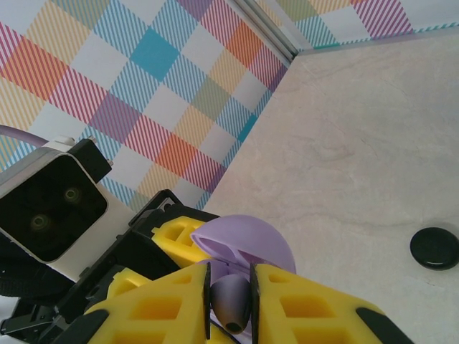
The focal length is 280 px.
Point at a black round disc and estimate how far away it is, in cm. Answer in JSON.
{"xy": [434, 246], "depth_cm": 32.1}
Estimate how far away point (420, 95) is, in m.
0.440
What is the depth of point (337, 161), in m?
0.498
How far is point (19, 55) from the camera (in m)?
0.536
